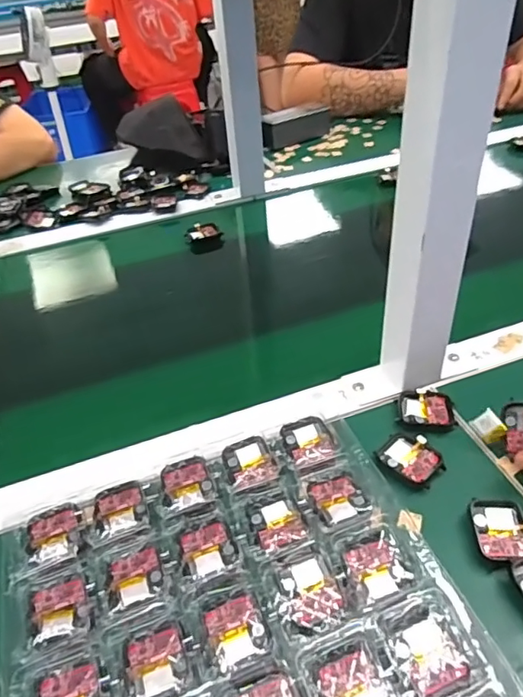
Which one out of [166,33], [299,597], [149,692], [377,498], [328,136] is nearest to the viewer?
[149,692]

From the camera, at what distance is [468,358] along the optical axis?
487 millimetres

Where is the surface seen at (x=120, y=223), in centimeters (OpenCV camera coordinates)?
(-20.0, -17.8, 75.1)

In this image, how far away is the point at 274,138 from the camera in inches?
36.16

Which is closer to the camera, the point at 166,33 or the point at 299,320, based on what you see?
the point at 299,320

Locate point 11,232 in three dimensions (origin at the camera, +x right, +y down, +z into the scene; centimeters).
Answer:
(-35.5, -16.5, 75.1)

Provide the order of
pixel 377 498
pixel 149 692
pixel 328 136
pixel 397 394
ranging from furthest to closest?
pixel 328 136 → pixel 397 394 → pixel 377 498 → pixel 149 692

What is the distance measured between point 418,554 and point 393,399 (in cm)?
14.6

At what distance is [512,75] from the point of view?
96.4 centimetres

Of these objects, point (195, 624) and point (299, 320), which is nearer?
point (195, 624)

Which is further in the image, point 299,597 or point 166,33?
point 166,33

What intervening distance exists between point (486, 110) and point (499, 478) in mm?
255

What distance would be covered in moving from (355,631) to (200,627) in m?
0.091

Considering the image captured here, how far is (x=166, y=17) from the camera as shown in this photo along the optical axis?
2355mm

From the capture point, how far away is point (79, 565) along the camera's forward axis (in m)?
0.345

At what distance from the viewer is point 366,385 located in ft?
1.534

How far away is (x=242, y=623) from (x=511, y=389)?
0.320 meters

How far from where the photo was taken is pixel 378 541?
34.6cm

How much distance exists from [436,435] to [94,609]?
27.7 centimetres

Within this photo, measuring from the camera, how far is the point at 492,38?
0.294 m

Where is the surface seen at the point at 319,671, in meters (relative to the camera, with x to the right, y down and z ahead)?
(0.032, 0.178, 0.291)

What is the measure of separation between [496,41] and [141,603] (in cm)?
38.7

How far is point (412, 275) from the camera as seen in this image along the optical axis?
39.4cm
